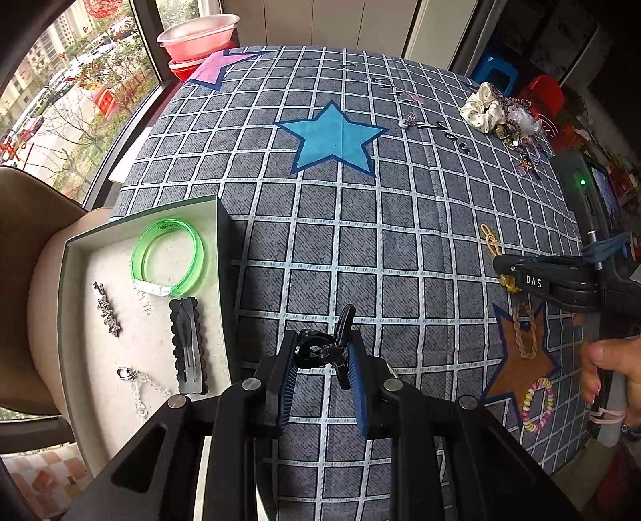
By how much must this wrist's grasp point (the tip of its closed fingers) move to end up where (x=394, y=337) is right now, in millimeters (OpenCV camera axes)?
(61, 19, 69)

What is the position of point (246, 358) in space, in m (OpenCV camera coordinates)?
(-0.062, 0.070, 0.187)

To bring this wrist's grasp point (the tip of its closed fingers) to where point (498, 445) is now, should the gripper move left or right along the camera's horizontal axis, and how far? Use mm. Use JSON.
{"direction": "right", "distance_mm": 50}

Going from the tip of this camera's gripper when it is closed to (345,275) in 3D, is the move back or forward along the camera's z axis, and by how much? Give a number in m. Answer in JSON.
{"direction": "forward", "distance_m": 0.081}

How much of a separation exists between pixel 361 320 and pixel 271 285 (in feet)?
0.265

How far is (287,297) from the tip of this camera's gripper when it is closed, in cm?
8.0

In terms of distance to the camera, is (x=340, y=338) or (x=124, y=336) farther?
(x=124, y=336)

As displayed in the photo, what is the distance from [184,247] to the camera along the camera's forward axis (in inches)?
8.07

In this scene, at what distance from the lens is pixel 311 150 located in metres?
0.248

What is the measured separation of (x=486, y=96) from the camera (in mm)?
262

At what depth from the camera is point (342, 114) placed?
26.9 cm

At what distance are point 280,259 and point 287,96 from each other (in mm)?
242

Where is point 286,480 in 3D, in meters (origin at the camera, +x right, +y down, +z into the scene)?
(-0.032, 0.181, 0.159)

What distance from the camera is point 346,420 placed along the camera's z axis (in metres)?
0.179

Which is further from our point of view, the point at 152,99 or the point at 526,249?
the point at 152,99

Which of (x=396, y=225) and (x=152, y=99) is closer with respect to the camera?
(x=396, y=225)

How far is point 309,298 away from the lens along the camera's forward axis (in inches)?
8.03

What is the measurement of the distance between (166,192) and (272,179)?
123 mm

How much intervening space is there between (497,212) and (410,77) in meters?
0.284

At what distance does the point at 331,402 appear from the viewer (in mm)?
182

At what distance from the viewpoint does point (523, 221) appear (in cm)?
24.7

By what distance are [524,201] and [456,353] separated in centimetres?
25.0

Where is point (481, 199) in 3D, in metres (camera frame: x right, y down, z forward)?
(0.194, -0.091, 0.249)

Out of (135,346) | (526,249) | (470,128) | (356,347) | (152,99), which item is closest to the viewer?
(356,347)

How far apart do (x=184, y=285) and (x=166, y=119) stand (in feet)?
0.876

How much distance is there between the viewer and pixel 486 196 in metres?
0.251

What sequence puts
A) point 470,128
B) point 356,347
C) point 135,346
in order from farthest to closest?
1. point 470,128
2. point 135,346
3. point 356,347
